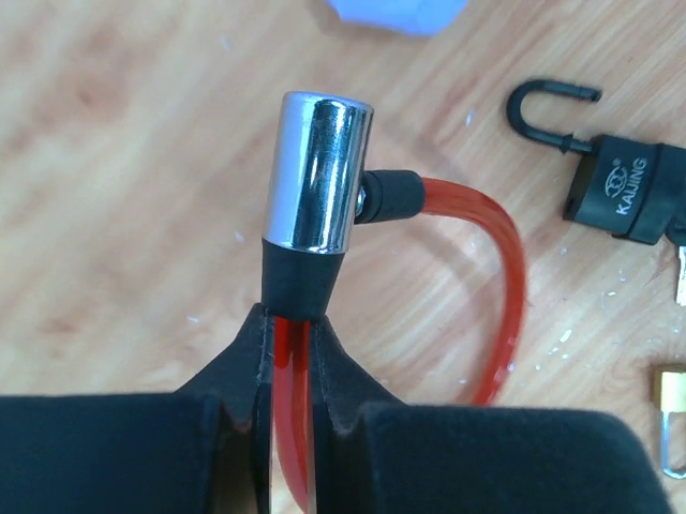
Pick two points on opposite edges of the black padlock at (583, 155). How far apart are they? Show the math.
True size ≈ 11.0 cm
Opposite edges: (507, 104), (672, 215)
Size in pixels = √((672 − 507)² + (215 − 104)²) = 199 px
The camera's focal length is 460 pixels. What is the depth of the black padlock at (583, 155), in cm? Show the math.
Distance = focal length × true size / size in pixels = 460 × 11.0 / 199 = 25.4 cm
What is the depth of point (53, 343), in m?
0.329
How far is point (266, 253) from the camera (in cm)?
12.5
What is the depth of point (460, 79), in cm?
28.8
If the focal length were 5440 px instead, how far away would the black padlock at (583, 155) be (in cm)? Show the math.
Distance = focal length × true size / size in pixels = 5440 × 11.0 / 199 = 300.7 cm
